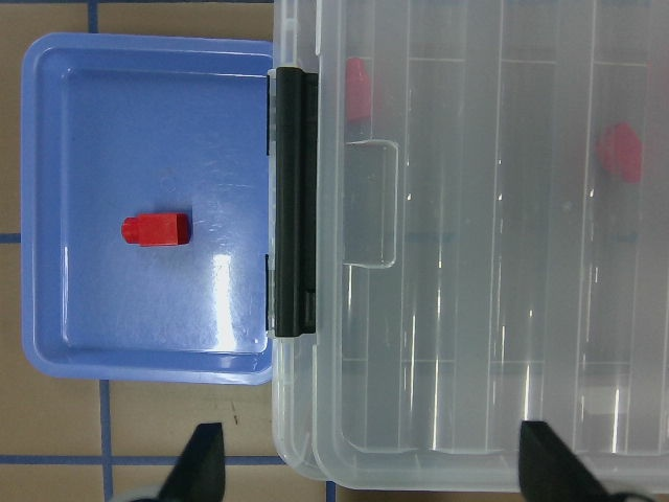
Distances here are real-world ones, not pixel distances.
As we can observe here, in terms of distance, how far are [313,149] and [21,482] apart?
19.47 inches

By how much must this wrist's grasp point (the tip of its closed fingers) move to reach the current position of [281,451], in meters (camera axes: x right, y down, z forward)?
(-0.052, 0.082, 0.178)

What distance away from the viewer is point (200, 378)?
489mm

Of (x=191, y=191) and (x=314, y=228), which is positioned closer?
(x=314, y=228)

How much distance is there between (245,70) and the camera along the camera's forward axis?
48.0cm

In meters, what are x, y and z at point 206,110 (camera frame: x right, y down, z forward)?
(-0.134, -0.142, 0.490)

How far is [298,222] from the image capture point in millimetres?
327

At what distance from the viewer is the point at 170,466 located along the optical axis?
0.52 meters

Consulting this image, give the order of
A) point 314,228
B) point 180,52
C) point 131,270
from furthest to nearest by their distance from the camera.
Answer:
point 131,270 > point 180,52 > point 314,228

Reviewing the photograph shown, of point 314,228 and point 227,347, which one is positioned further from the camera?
point 227,347

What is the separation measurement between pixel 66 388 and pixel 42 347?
0.177 feet

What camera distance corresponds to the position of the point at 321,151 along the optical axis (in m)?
0.33

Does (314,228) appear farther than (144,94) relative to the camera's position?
No

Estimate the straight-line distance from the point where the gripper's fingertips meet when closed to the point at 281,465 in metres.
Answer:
0.40

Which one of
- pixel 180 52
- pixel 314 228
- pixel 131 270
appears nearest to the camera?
pixel 314 228

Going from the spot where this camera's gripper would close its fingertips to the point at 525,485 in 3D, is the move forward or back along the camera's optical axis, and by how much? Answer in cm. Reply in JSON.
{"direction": "back", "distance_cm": 1.9}

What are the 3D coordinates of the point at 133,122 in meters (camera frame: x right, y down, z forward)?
(-0.209, -0.130, 0.491)

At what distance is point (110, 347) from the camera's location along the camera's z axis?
0.51 metres

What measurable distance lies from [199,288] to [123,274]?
0.259ft

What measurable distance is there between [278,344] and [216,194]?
8.63 inches

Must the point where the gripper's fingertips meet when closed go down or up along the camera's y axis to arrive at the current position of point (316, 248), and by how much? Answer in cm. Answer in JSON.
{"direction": "up", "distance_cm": 6.0}

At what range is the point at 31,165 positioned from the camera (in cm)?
47.2

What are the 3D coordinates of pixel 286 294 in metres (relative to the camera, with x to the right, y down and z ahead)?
(-0.035, 0.030, 0.329)

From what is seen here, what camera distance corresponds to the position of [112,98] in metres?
0.49

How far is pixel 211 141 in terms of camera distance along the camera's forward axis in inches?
19.37

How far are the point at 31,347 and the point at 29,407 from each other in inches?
3.08

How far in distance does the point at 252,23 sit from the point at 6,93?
0.26 m
